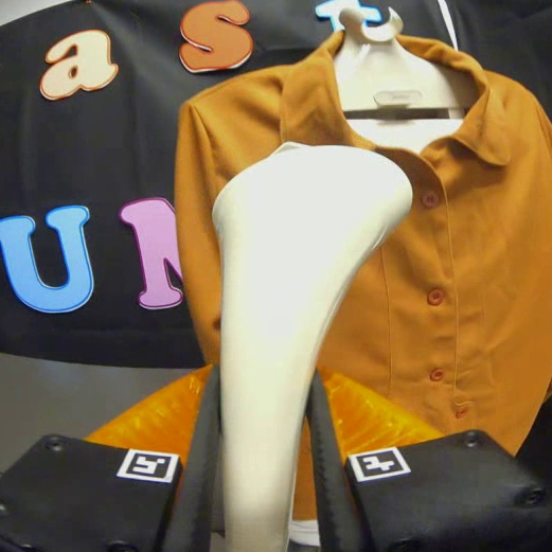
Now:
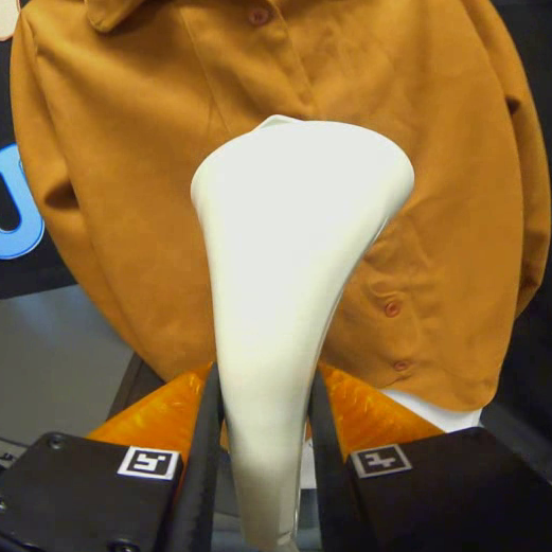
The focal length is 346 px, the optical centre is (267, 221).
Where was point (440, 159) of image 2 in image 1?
[518, 314]
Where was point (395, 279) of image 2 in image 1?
[469, 393]
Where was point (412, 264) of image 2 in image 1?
[482, 383]
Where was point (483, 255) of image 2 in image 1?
[528, 377]
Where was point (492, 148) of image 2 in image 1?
[551, 303]
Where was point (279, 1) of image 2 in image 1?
[447, 187]
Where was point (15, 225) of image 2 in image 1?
[61, 282]
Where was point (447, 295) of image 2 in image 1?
[499, 406]
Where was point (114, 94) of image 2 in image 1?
hidden
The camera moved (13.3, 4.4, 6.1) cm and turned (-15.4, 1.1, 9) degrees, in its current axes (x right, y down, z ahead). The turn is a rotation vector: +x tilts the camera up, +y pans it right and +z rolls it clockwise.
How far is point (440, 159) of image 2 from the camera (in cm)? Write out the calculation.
In image 1: (518, 314)
Lens distortion: too large to triangulate
Depth ≈ 24.0 cm
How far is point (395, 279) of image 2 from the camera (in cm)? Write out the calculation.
In image 1: (469, 393)
Lens distortion: too large to triangulate
Depth ≈ 26.7 cm
